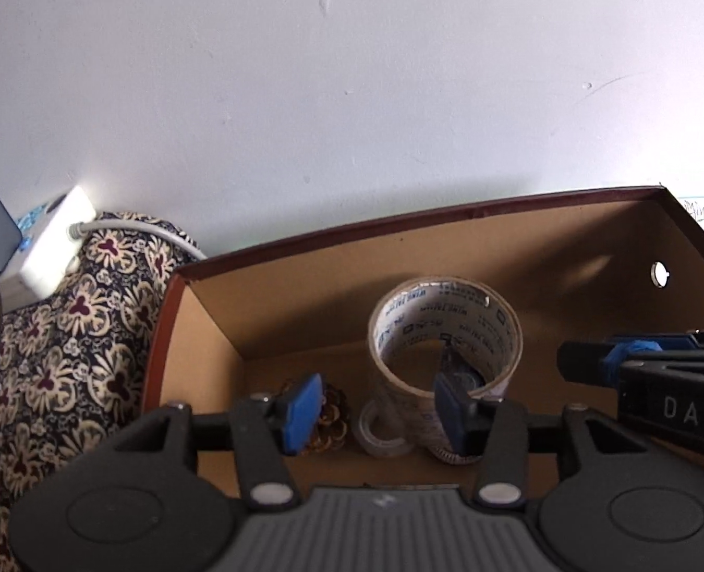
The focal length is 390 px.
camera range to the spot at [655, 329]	0.222 m
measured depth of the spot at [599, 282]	0.262 m
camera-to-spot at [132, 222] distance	0.237 m
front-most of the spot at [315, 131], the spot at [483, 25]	the spot at [483, 25]
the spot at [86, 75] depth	0.181 m
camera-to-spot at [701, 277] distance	0.167 m
